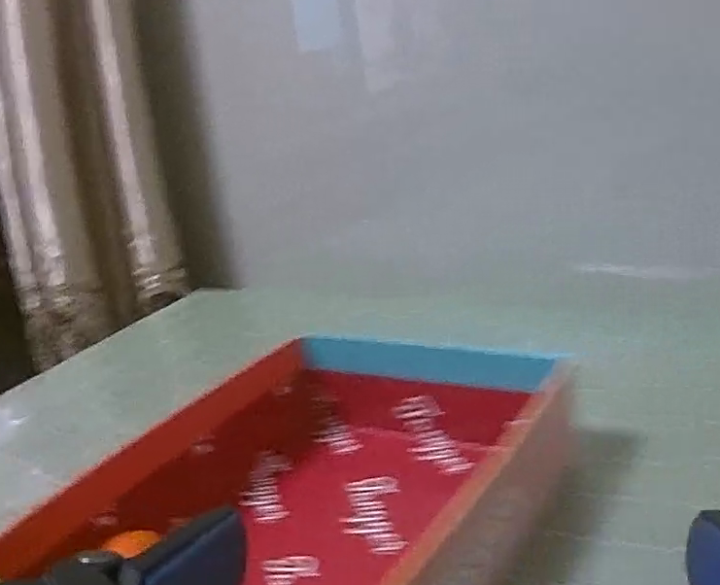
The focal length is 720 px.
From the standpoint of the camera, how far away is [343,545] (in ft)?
1.022

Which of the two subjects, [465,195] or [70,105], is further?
[70,105]

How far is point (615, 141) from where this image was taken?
517 millimetres

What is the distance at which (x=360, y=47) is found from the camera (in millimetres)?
633

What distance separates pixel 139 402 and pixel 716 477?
391mm

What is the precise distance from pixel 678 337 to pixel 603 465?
16.1 centimetres

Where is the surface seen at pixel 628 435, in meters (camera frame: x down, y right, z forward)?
(0.074, 0.139, 0.354)

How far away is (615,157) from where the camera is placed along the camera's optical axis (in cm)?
52.1

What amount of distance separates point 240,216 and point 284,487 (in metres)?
0.473

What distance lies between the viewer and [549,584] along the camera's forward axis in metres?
0.262

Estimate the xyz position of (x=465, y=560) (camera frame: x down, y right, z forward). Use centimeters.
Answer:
(9.2, 3.5, 23.7)

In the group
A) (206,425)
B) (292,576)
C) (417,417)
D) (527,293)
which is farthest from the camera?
(527,293)

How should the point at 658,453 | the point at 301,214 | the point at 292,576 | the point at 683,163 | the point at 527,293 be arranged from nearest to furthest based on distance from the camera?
the point at 292,576
the point at 658,453
the point at 683,163
the point at 527,293
the point at 301,214

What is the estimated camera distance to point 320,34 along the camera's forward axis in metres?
0.656

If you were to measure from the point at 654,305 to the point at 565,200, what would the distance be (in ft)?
0.360

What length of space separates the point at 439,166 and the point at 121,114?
368 millimetres

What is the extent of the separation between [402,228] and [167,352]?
0.781 ft

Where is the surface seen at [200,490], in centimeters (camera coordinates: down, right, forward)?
(9.8, -8.2, 35.1)

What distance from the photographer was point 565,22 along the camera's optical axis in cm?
51.2

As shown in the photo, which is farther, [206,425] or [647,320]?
[647,320]

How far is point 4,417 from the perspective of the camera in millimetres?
530

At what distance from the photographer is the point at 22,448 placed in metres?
0.467

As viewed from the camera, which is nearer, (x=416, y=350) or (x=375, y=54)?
(x=416, y=350)
